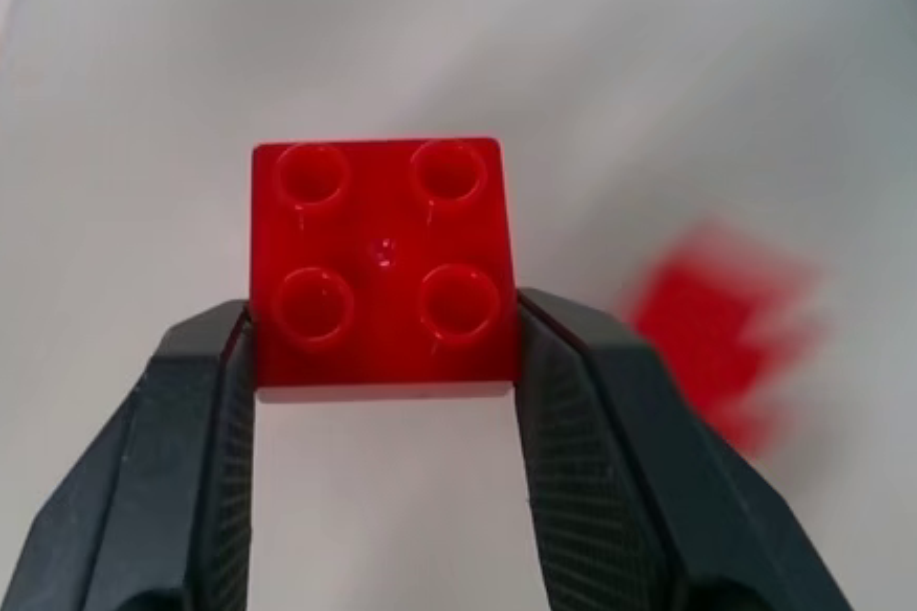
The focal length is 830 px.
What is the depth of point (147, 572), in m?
0.059
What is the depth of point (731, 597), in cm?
5.7
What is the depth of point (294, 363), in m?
0.091
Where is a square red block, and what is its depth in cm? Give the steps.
Pixel: (384, 262)
Endpoints: (249, 272), (512, 264)
Size in the image = √((512 − 249)² + (272 − 264)²) = 263 px
True size ≈ 3.0 cm
Distance from the camera = focal length × true size / size in the image = 830 × 3.0 / 263 = 9.5 cm
